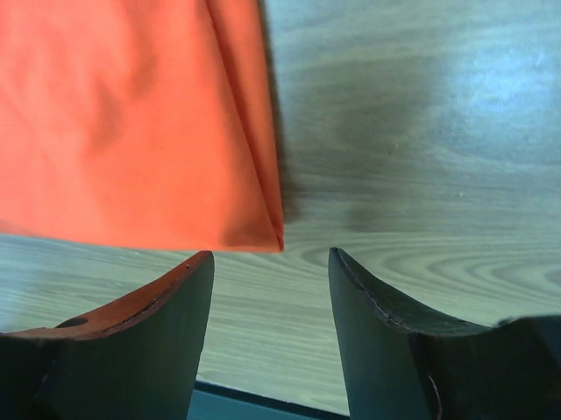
### Is pixel x=340, y=99 less than 67 mm away from where the picture was taken? (Y/N)
N

### Pixel x=41, y=264 — depth?
In camera coordinates, pixel x=41, y=264 has a depth of 266 mm.

### What's the z-distance of pixel x=331, y=347 from the camera?
In this image, the depth of pixel x=331, y=347 is roughly 226 mm.

### Which is nearer to the camera, would you say: pixel x=480, y=338 or pixel x=206, y=106?
When pixel x=480, y=338 and pixel x=206, y=106 are compared by distance to the camera, the closer is pixel x=480, y=338.

### Estimate how far from the lens pixel x=69, y=202 is.
Along the camera's viewing axis, pixel x=69, y=202 is 176 mm out.

### From this vantage point, how far off is pixel x=277, y=250?
Seen from the camera, pixel x=277, y=250 lies at a depth of 162 mm.

